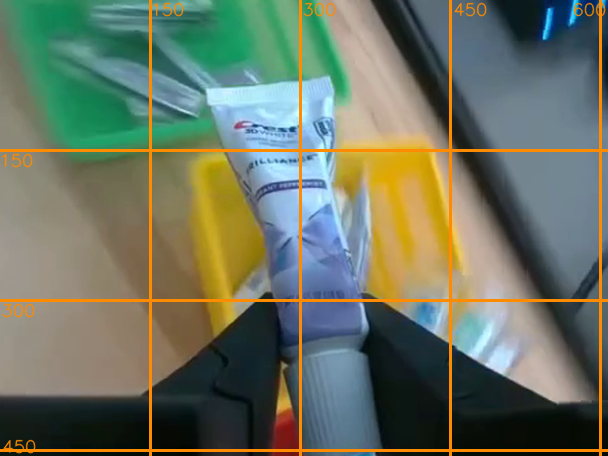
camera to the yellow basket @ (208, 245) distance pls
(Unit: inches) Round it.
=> 7
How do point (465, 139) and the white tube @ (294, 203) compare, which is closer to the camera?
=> white tube @ (294, 203)
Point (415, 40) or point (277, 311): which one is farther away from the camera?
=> point (415, 40)
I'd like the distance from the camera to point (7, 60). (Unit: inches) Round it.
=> 8
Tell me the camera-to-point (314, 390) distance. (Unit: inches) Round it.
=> 3
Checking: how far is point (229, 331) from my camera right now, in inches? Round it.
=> 3
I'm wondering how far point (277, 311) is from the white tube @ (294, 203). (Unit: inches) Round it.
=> 1
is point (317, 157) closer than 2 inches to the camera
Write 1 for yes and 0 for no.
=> 0
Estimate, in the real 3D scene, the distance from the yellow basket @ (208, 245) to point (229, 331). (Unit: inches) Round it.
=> 4
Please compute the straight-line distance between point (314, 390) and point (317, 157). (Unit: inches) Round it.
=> 2
